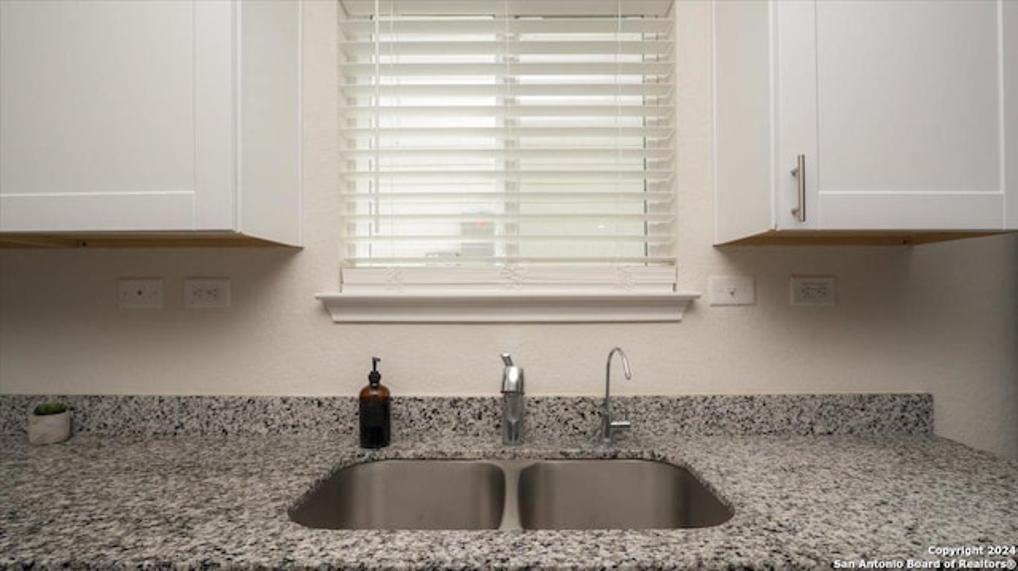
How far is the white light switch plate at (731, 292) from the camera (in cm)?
140.5
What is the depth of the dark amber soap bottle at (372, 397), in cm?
125.0
